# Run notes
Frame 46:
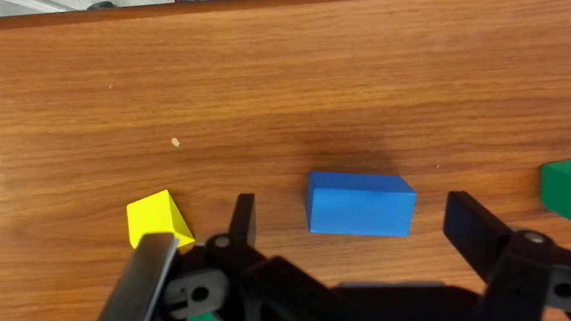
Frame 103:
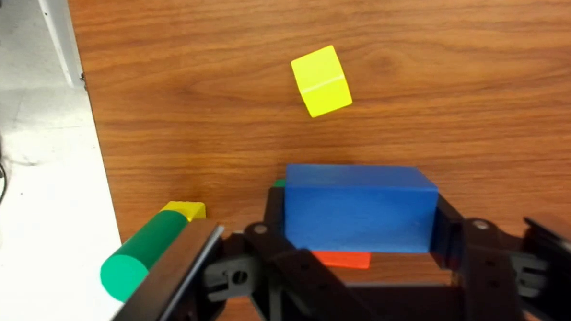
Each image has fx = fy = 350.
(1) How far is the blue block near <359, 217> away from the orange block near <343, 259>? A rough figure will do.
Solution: approx 9cm
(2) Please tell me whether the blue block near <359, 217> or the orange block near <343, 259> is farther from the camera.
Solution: I'd go with the orange block.
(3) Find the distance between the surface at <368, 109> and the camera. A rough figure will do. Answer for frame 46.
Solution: Around 22cm.
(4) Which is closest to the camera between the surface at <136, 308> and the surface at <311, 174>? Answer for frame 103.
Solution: The surface at <136, 308> sits closer.
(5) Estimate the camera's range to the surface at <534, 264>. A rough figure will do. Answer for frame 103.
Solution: Its depth is about 11cm.
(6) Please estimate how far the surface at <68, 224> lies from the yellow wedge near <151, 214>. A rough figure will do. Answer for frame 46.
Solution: Best guess: 6cm.
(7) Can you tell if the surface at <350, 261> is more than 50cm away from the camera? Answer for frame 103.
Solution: no
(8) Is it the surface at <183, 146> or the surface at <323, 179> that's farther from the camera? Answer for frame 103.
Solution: The surface at <183, 146> is more distant.
